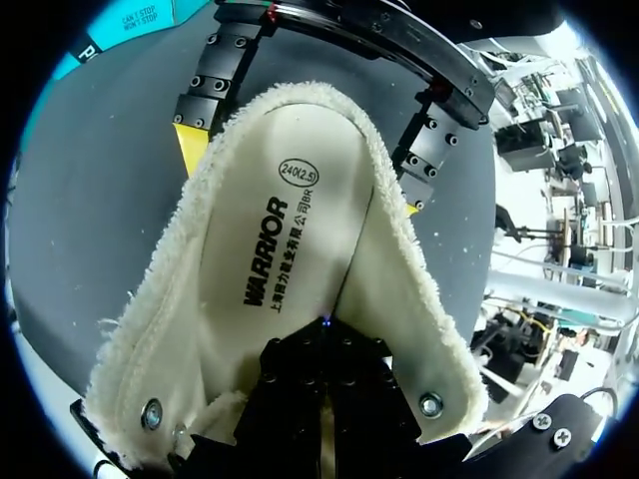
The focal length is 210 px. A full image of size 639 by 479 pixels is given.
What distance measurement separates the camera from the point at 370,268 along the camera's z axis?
0.092m

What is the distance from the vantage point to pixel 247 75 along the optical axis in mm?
100

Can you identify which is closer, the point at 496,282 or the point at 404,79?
the point at 404,79

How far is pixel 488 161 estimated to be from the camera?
7.22 inches

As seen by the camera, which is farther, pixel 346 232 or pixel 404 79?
pixel 404 79

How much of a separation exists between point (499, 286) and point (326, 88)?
1.021 m

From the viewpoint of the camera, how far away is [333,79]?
11.9 cm

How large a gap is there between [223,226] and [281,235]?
1.01 inches

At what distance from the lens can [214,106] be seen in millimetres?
60

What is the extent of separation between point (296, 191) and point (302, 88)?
1.74 inches

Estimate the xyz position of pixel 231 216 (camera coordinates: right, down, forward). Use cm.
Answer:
(-3.9, -1.2, 8.1)

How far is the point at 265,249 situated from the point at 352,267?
1.66 inches

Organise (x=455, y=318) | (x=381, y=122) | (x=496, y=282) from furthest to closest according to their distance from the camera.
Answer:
(x=496, y=282), (x=455, y=318), (x=381, y=122)

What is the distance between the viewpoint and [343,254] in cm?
9.8

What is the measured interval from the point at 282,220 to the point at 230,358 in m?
0.074

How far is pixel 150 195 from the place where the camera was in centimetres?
8.9

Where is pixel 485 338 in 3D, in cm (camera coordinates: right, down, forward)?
(72.7, 42.2, 68.4)

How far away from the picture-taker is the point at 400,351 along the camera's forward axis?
0.247 feet

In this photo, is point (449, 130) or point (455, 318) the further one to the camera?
point (455, 318)

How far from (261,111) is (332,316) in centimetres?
10.4

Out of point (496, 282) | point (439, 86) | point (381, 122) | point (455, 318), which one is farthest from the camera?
point (496, 282)

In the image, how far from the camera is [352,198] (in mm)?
91

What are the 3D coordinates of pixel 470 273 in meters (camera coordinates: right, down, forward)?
(0.145, 0.028, 0.174)
